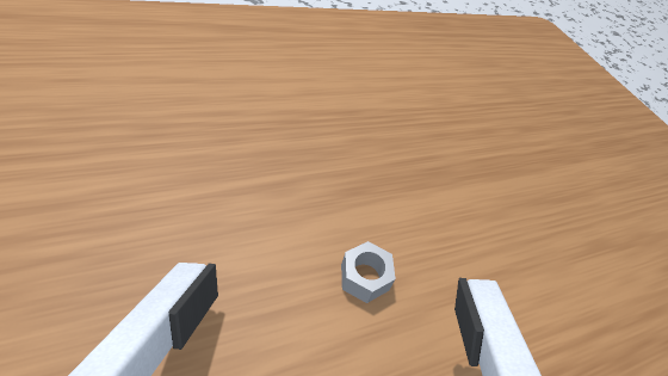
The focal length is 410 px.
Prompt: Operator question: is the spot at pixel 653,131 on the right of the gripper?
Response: yes

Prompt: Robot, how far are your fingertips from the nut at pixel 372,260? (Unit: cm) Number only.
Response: 2.7

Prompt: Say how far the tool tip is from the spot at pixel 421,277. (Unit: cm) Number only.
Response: 4.0

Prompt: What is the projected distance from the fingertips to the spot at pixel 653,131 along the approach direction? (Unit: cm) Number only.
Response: 15.2

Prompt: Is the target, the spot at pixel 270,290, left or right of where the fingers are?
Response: left

